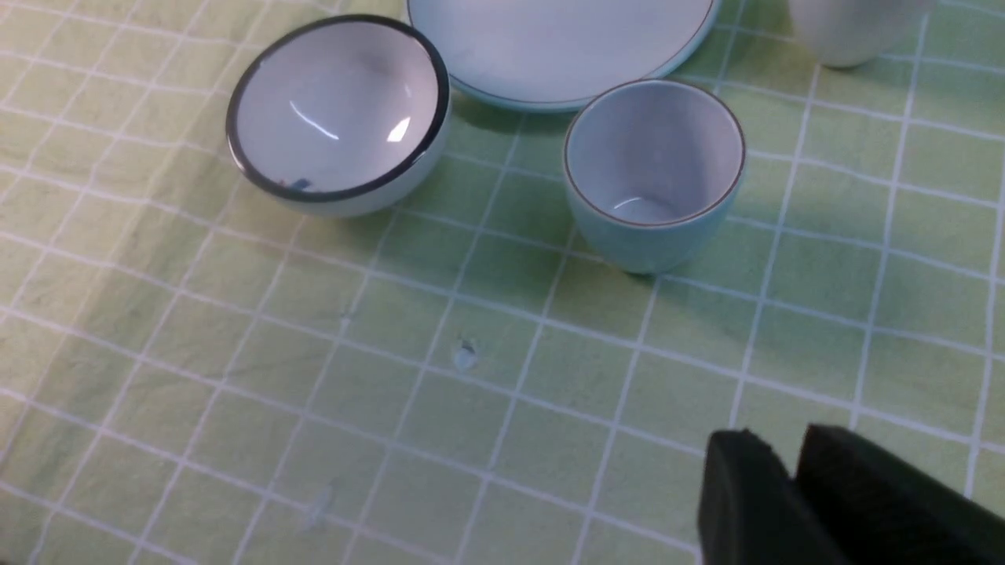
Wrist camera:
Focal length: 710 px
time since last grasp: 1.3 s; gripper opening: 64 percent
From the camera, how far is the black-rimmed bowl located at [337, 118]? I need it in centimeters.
It's 38.4 cm away.

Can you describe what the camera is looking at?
Some light-coloured dishes sit on a pale green surface with a grid of white lines. They include a bowl with a dark rim, an empty cup and part of a plate, with another pale object cut off at the top. Dark, blurry gripper fingers show at the bottom right.

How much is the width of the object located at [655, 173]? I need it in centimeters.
7.3 cm

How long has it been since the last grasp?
It has been 1.3 s since the last grasp.

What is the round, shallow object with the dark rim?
It looks like an empty bowl.

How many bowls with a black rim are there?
There is one.

